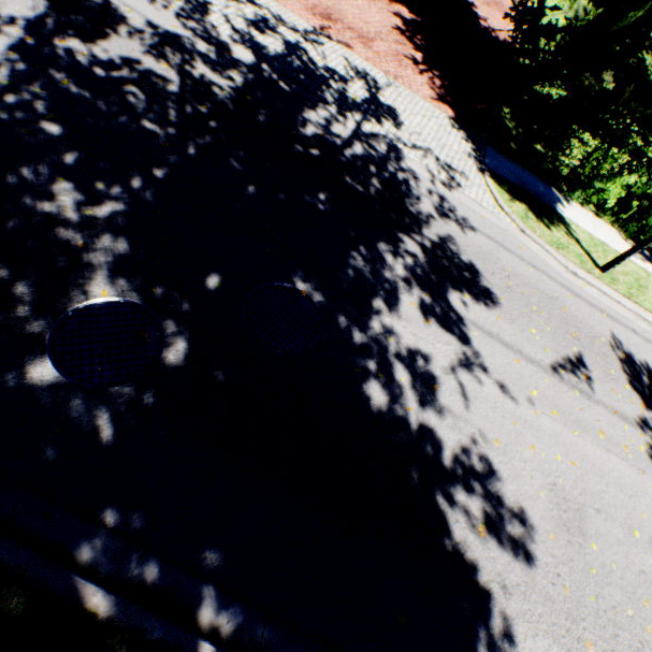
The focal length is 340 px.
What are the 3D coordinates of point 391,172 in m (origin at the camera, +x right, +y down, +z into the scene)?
(1.46, -3.41, 7.67)

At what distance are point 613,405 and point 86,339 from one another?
867cm

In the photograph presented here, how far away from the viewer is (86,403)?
12.0 feet

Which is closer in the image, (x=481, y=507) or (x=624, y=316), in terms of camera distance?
(x=481, y=507)

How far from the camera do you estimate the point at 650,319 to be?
8336mm

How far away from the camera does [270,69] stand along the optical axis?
801 cm

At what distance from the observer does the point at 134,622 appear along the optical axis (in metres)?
2.89

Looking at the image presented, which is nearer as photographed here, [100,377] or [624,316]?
[100,377]

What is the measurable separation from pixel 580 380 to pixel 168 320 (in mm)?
7237

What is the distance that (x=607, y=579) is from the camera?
15.1 feet

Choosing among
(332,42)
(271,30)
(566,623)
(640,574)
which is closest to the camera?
(566,623)

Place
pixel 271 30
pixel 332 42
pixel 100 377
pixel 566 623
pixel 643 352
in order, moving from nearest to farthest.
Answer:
1. pixel 100 377
2. pixel 566 623
3. pixel 643 352
4. pixel 271 30
5. pixel 332 42

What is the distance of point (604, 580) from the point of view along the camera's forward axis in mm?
4592

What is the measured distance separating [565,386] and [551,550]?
2.89 meters

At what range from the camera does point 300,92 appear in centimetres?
799

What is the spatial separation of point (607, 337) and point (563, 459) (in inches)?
145

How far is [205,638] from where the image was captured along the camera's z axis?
9.92ft

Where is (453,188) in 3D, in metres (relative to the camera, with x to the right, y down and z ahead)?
(3.08, -3.30, 8.24)

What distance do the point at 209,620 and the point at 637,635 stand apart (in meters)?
5.45

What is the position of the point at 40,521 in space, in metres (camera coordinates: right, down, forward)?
(-2.55, 1.75, 3.10)

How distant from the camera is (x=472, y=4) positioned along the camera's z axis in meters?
14.0

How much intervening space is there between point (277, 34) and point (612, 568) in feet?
41.8

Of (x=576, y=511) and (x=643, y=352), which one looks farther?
(x=643, y=352)
